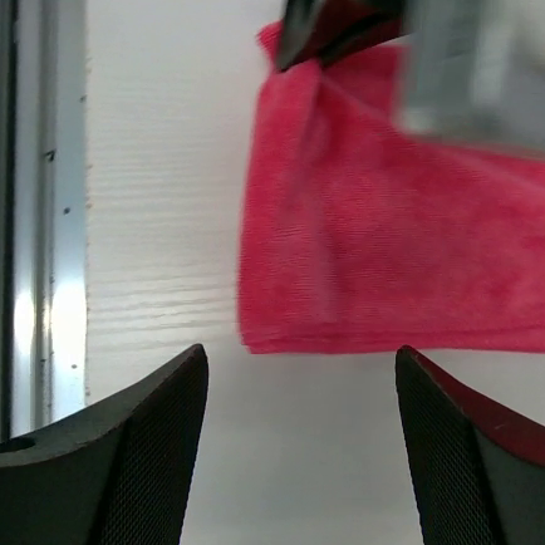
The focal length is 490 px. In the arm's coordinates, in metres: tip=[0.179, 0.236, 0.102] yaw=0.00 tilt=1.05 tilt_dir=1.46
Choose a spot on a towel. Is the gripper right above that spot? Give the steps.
Towel: at (466, 269)
Spot straight below the gripper: (266, 355)
Offset right in the image: about 0.100 m
Offset up in the image: about 0.042 m
Image right, in the arm's axes = (cos(yaw), sin(yaw)) = (cos(0.00), sin(0.00)) = (1.000, 0.000)
Image up, in the arm's axes = (-sin(yaw), cos(yaw)) = (0.000, 1.000)
Move = offset right * image right + offset up * image up = 0.100 * (1.000, 0.000) + 0.042 * (0.000, 1.000) = (0.100, 0.042) m
New position = tip + move = (0.179, 0.236) + (0.100, 0.042) = (0.279, 0.278) m
Length of the move = sqrt(0.100^2 + 0.042^2) = 0.108 m
Lined up (within 0.02 m)? 0.108 >= 0.02, so no
